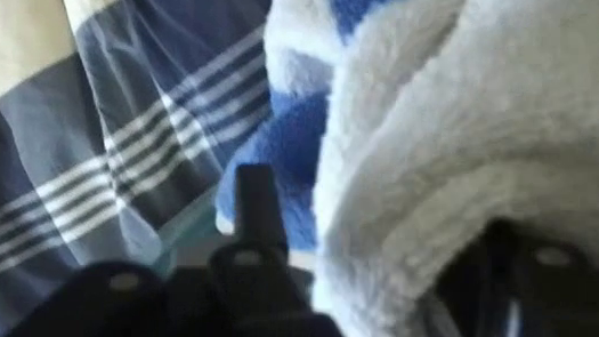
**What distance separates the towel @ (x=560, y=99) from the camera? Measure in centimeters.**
12.4 centimeters

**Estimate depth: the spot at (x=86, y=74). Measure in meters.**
0.408 meters

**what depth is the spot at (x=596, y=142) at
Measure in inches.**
4.9 inches

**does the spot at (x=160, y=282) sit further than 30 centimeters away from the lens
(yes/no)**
No

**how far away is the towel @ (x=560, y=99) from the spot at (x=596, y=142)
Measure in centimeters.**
0.8 centimeters

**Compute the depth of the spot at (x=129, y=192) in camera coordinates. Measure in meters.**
0.424 meters

